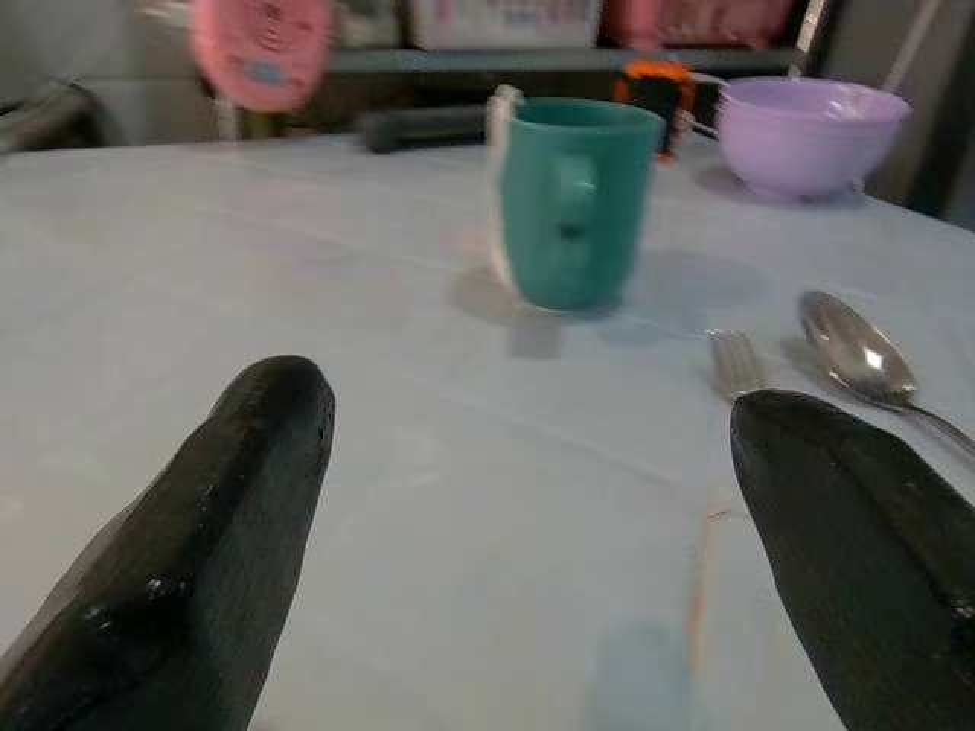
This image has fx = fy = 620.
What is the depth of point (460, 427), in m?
0.23
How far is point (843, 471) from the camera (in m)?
0.07
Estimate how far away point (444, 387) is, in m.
0.26
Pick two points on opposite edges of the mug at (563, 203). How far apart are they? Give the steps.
True span ~ 6.9 cm
Edges: (497, 196), (642, 213)
Apparent span = sqrt((642 - 497)**2 + (213 - 196)**2) = 146 px
